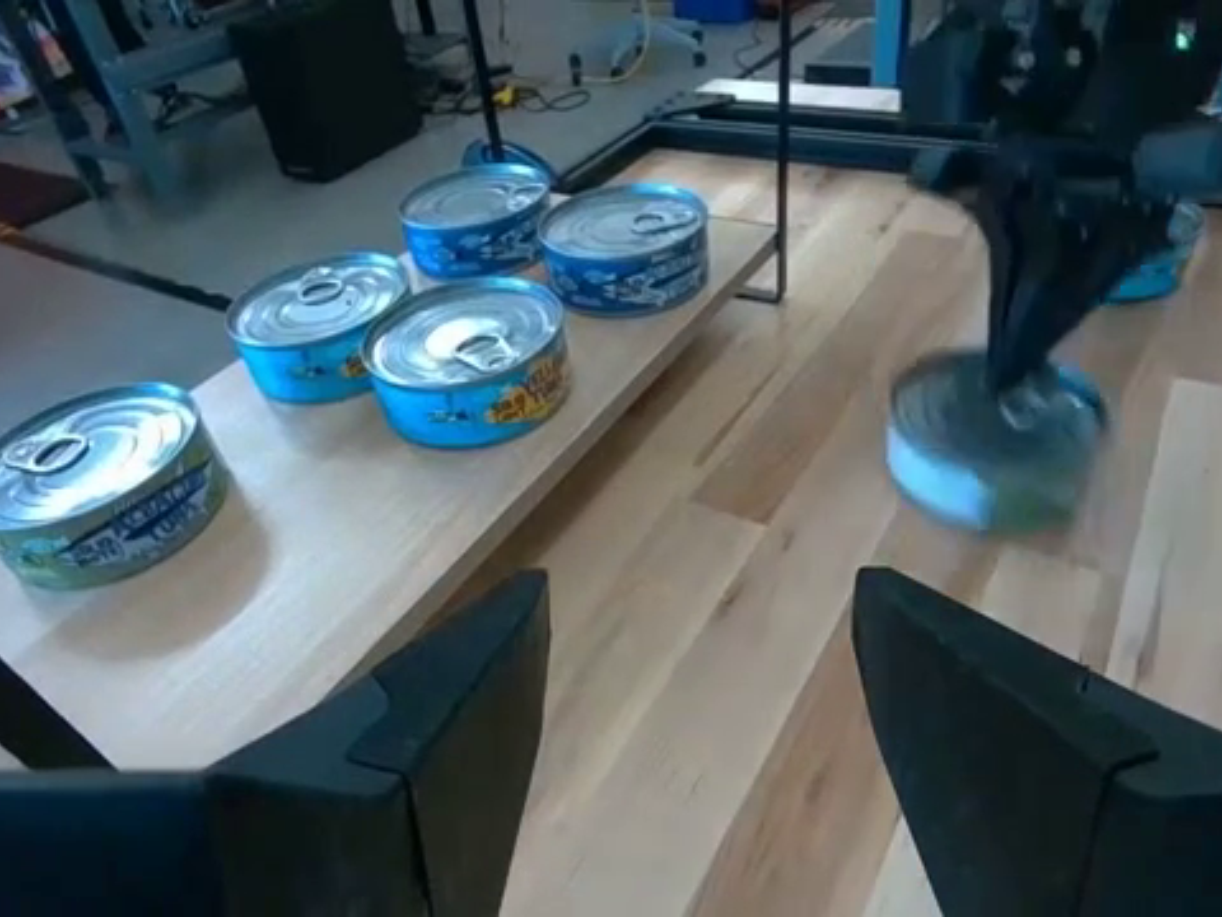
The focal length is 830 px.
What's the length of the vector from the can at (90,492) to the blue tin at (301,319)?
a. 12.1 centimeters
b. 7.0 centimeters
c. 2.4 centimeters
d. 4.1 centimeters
a
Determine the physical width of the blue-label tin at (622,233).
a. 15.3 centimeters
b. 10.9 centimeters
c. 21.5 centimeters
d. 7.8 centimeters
d
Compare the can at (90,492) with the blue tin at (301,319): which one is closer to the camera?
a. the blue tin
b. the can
b
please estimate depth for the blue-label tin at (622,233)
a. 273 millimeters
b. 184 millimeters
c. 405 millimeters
c
